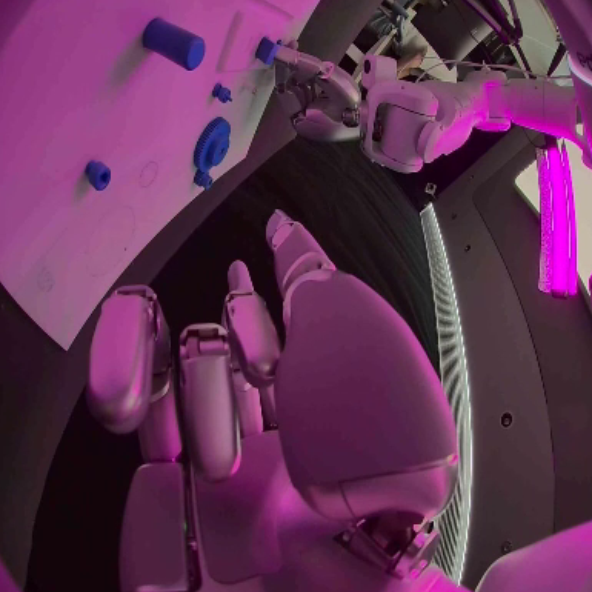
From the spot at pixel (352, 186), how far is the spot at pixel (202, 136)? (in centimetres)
They're about 153 cm apart.

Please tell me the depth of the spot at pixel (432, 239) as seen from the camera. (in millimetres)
Depth: 2159 mm.

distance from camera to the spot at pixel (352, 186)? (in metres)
That's 1.51 m.

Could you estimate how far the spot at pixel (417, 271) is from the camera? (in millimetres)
Around 1621 mm.

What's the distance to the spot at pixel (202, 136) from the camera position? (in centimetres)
The depth is 20 cm.

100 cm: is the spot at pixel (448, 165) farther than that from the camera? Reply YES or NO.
YES

